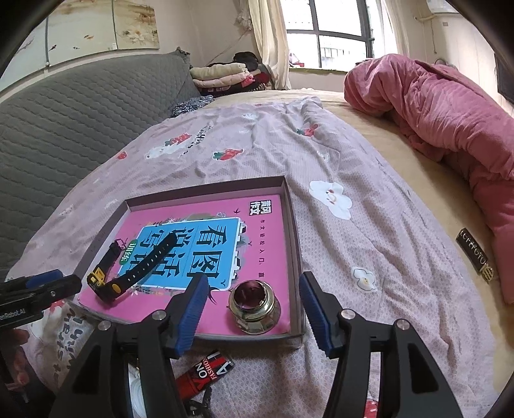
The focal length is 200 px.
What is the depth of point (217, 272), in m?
0.209
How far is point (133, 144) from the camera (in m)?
0.654
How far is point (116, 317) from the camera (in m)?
0.166
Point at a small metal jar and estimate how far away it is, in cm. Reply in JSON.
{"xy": [254, 305], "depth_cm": 13.8}
